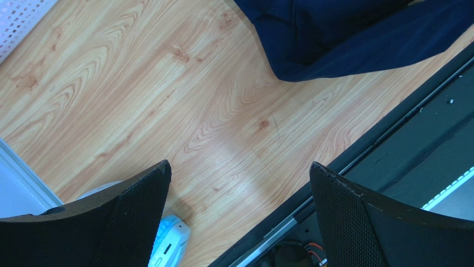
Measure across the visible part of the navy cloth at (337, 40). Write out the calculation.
Actual size ≈ 28.3 cm
Edge pixels: (260, 40), (454, 40)
Size in pixels = 454 - 260 = 194 px
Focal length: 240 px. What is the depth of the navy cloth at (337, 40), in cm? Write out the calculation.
Distance = focal length × actual size / size in pixels = 240 × 28.3 / 194 = 35.0 cm
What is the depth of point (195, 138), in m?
0.388
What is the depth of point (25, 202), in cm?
42.3
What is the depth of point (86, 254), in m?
0.068
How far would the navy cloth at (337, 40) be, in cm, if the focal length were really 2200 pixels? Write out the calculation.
Distance = focal length × actual size / size in pixels = 2200 × 28.3 / 194 = 320.9 cm
